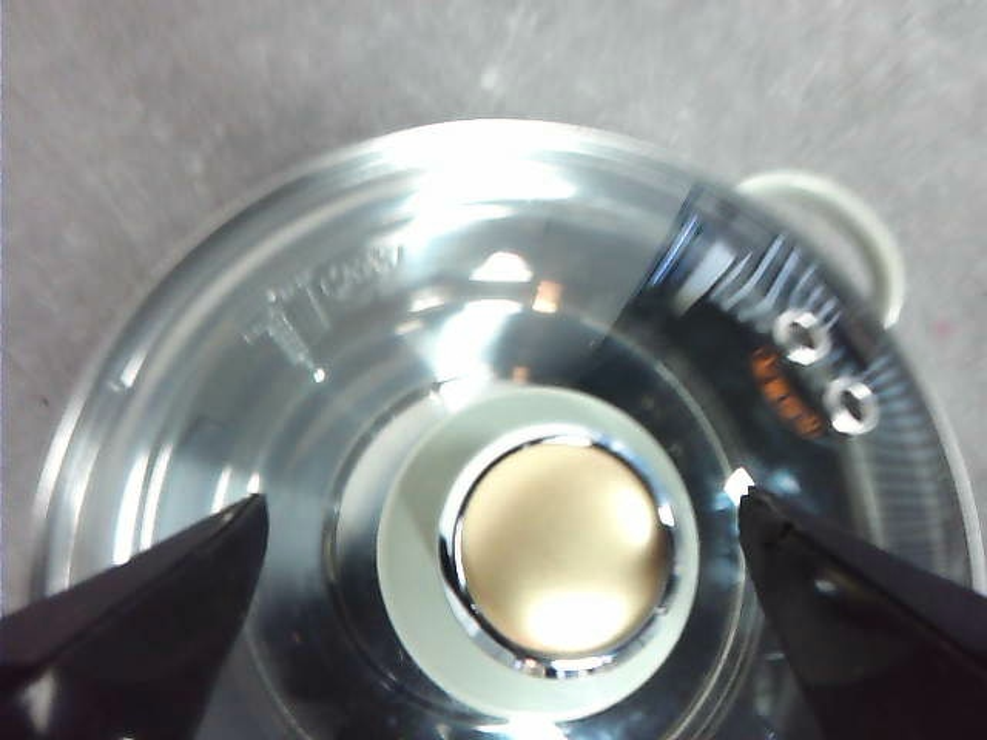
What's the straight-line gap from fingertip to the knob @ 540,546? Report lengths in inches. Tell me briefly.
Roughly 0.4 inches.
